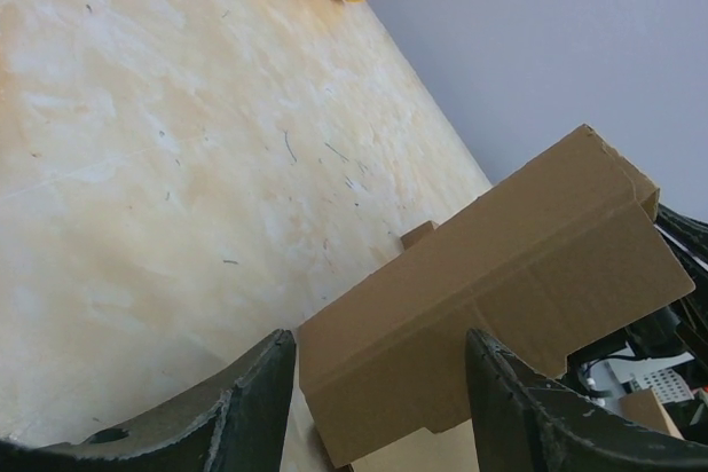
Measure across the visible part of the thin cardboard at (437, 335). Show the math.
Physical size: about 12.7 cm
Edge pixels: (313, 416), (657, 194)
Size in pixels = sqrt((657 - 313)^2 + (416 - 194)^2) = 409 px
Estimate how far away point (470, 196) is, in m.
0.581
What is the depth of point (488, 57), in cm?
68.8
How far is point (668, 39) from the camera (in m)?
0.654
